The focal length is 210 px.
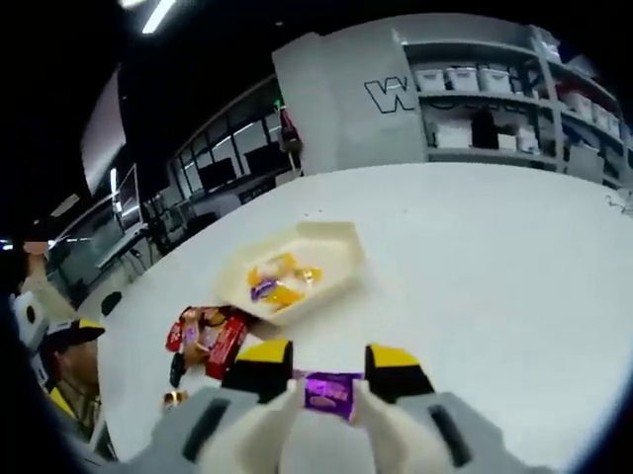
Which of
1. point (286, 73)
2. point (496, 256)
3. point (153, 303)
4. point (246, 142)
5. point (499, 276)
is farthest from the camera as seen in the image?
point (246, 142)

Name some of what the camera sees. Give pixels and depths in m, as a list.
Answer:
- white bench (495,276): 0.178 m
- container (293,269): 0.259 m
- small purple-wrapped candy (329,393): 0.096 m

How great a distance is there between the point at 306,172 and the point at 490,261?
2.654 meters

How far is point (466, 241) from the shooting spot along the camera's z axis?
0.823ft

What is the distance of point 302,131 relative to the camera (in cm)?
231.1

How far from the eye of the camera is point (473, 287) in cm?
17.9

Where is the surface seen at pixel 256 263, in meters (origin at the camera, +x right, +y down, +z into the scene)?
(-0.113, 0.023, 0.325)

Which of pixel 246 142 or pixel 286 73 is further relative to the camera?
pixel 246 142

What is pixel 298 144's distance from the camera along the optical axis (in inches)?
92.36

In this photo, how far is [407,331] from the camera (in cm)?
16.4

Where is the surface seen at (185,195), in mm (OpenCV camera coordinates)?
(-3527, -1354, 4202)

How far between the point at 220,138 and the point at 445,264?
466.3cm

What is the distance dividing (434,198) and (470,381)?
40.2cm

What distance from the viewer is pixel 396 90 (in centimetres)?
176.6

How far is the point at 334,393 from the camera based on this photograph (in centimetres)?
9.6

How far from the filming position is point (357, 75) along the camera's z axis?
1.818 metres

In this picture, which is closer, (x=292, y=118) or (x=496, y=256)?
(x=496, y=256)

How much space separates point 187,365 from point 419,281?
0.274 metres
